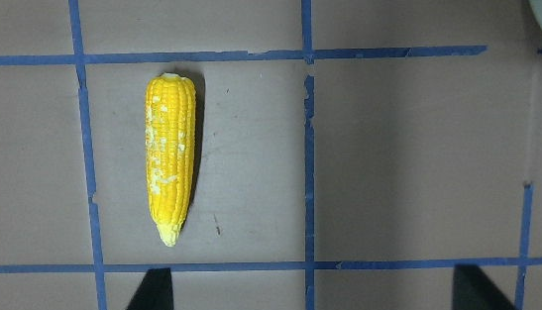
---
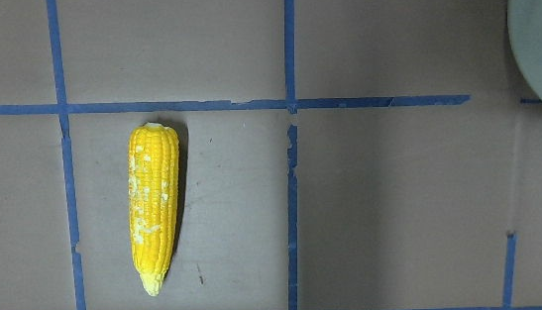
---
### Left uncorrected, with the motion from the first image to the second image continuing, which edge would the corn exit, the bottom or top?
bottom

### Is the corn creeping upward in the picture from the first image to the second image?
no

